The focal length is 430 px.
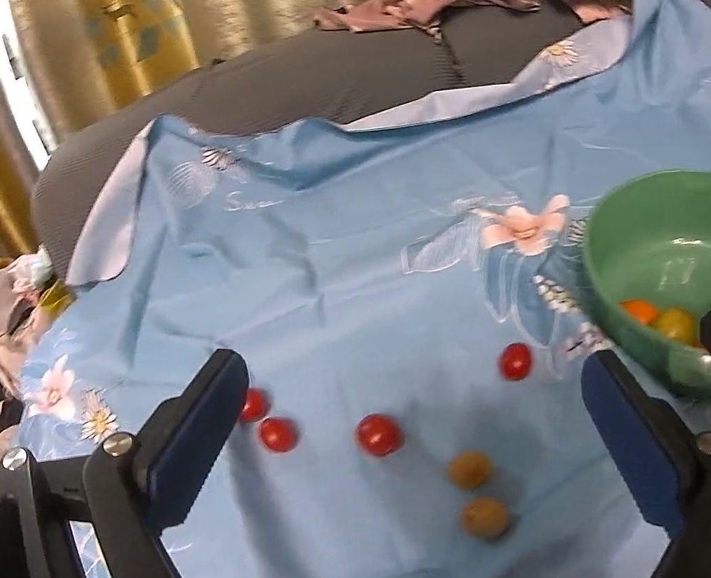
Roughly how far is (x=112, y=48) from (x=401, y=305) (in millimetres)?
947

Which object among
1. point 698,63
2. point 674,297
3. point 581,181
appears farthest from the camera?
point 698,63

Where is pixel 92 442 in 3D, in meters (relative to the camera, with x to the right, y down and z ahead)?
(-0.268, 0.160, 0.349)

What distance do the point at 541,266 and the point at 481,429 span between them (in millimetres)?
144

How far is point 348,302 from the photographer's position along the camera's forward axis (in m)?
0.390

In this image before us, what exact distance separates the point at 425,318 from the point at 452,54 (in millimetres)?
482

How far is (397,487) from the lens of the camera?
269 mm

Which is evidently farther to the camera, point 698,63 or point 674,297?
point 698,63

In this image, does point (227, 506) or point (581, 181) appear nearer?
point (227, 506)

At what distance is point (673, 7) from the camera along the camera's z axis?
0.481 meters

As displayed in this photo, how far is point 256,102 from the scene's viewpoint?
0.576 meters

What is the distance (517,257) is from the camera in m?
0.343

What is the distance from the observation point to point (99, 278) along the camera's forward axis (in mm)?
603

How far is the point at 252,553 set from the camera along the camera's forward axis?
22.8 cm

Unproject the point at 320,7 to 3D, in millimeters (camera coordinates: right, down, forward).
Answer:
(-110, -686, 885)

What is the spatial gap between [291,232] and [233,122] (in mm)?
203

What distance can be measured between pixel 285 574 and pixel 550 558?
0.160m

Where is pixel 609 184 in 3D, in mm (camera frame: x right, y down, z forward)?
(294, -117, 420)

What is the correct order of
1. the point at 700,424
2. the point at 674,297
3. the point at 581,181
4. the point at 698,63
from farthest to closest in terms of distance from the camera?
the point at 698,63
the point at 581,181
the point at 674,297
the point at 700,424

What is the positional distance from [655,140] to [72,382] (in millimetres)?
813

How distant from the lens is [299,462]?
30.4 cm

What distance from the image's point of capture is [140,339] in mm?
447

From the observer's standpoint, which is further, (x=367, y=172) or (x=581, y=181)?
(x=367, y=172)
